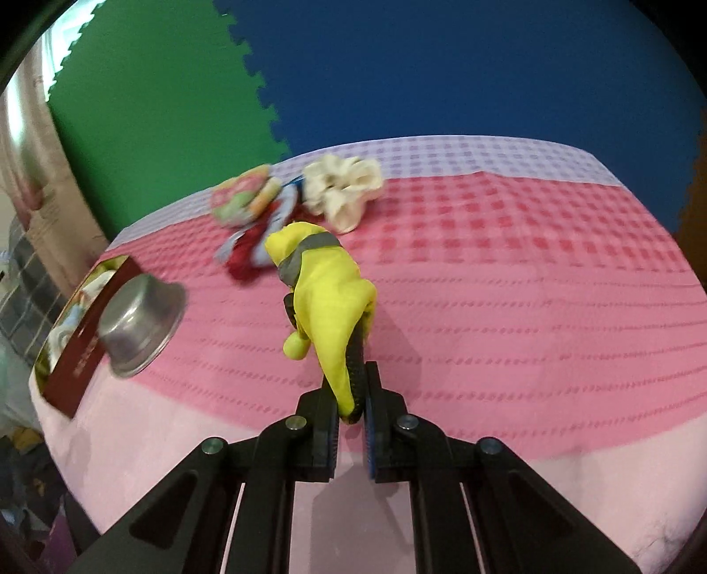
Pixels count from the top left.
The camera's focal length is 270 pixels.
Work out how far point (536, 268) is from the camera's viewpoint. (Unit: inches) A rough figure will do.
I'd say 7 inches.

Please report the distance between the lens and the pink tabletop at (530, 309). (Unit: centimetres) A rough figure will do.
It's 15 centimetres away.

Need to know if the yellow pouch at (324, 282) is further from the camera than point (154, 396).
No

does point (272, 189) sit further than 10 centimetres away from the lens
Yes

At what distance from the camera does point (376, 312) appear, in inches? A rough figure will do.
The camera is 7 inches from point (376, 312).

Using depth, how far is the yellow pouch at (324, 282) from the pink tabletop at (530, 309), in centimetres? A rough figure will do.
They're about 13 centimetres apart.

